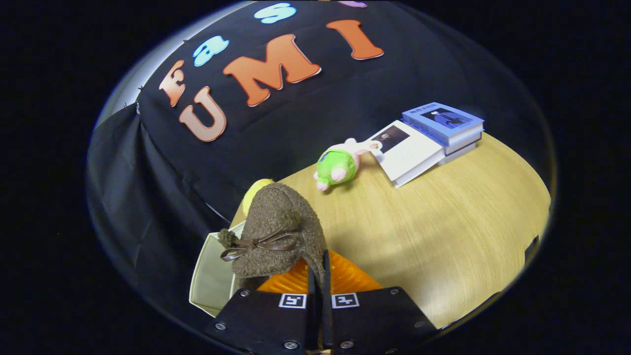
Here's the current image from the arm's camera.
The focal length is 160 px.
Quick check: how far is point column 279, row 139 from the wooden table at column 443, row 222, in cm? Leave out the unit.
72.7
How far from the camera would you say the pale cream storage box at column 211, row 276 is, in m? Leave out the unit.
0.266
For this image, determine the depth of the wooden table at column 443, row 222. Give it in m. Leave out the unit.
0.239
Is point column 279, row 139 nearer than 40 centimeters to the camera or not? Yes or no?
No.
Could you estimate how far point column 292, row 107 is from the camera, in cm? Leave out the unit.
62.3
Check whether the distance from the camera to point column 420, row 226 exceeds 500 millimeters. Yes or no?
No.
